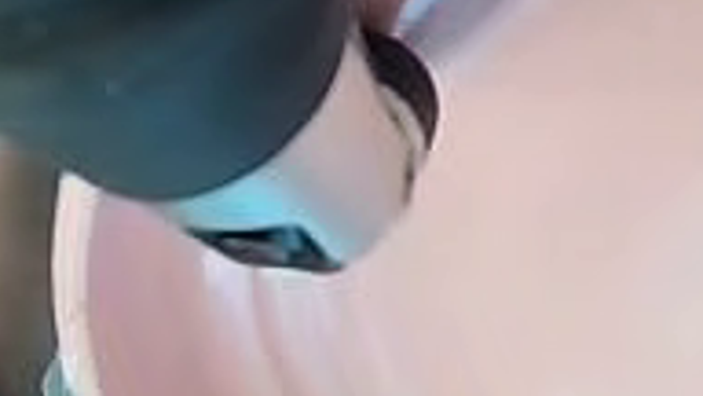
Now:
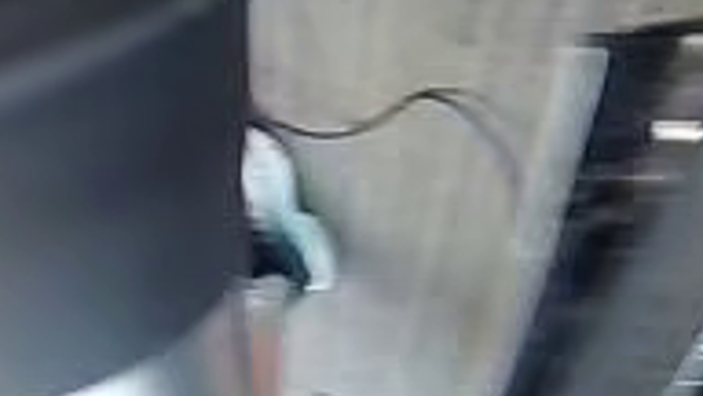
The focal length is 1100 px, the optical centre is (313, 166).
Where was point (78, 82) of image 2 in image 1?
on the gripper
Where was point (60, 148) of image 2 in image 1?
on the gripper
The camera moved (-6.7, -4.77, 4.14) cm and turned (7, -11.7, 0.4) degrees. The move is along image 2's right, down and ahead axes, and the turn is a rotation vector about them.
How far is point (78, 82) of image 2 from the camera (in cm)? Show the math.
Same point in image 1: it moves with the camera, so can't triangulate
Depth ≈ 6.5 cm
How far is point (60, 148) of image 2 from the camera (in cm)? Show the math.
Same point in image 1: it moves with the camera, so can't triangulate
Depth ≈ 6.8 cm
